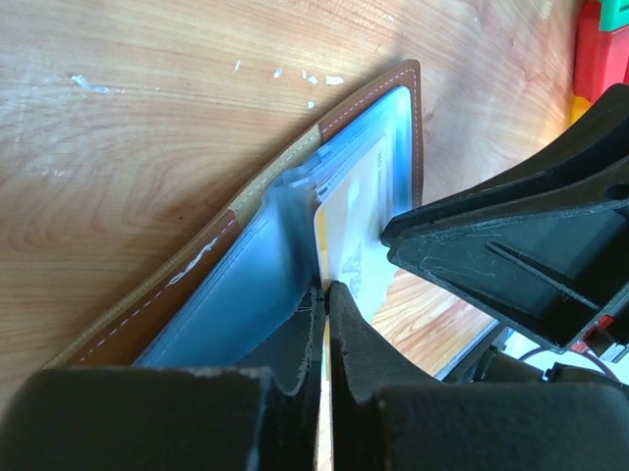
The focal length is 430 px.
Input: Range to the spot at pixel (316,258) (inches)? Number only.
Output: 5.3
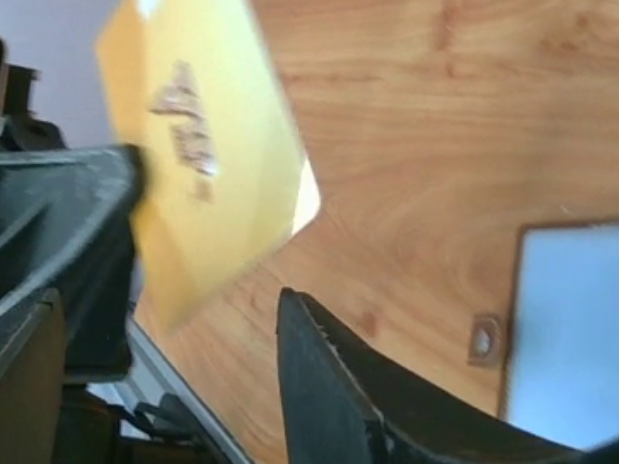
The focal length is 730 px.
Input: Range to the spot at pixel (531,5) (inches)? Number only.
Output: 14.6
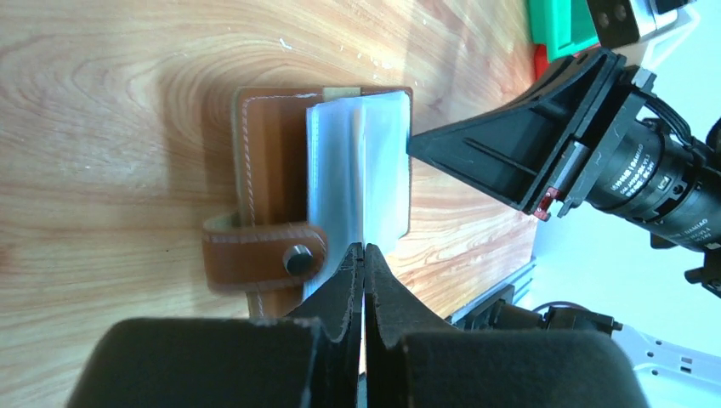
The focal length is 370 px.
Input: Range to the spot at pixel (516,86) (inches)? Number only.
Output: 17.1
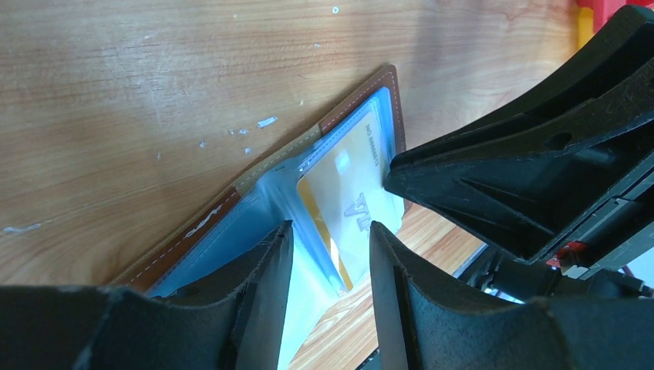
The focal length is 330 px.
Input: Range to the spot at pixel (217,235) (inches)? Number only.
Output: 5.0
